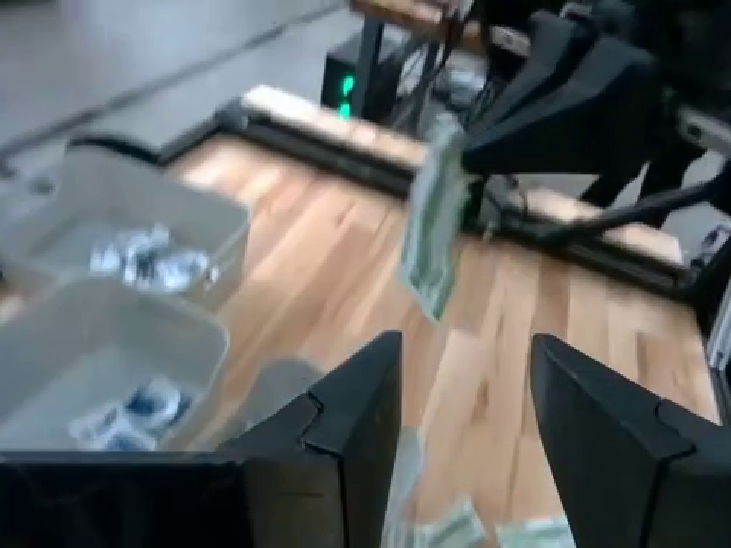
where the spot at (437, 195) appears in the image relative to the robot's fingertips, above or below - Above
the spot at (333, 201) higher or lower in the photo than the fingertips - Higher
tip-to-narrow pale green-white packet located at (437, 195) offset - Left 0.6 centimeters, then up 2.1 centimeters, then forward 9.1 centimeters
